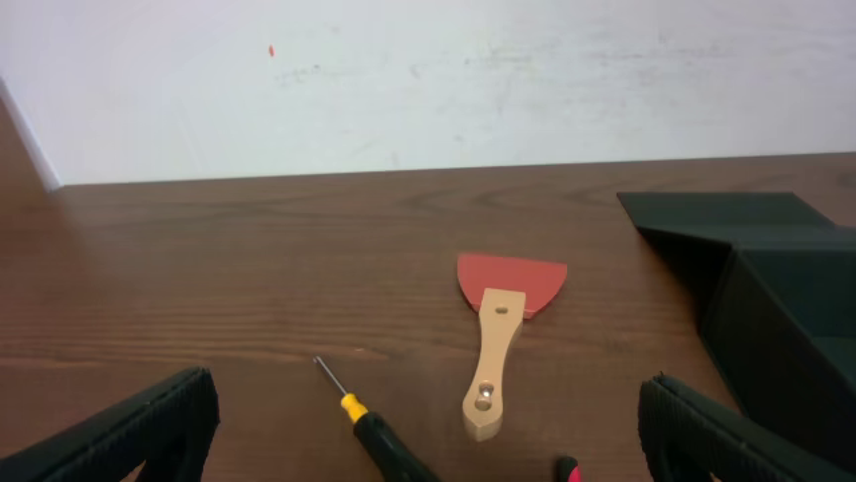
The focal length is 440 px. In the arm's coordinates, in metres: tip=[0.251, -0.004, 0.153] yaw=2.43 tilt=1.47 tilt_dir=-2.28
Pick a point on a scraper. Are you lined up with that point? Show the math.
Scraper: pixel (499, 334)
Where the gripper would land if it went straight down: below the image
Gap right in the image ≈ 0.043 m
Gap up in the image ≈ 0.169 m
Image right, in the arm's axes = (cos(yaw), sin(yaw)) = (cos(2.43), sin(2.43)) = (-0.757, 0.653)
Image up, in the arm's axes = (-sin(yaw), cos(yaw)) = (-0.653, -0.757)
Move = gap right × image right + gap up × image up = 0.043 × (-0.757, 0.653) + 0.169 × (-0.653, -0.757) = (-0.143, -0.100) m
New position = tip + move = (0.251, -0.004) + (-0.143, -0.100) = (0.108, -0.104) m
Distance to move = √((-0.143)² + (-0.100)²) = 0.174 m
Lined up (within 0.02 m)? 0.174 ≥ 0.02, so no
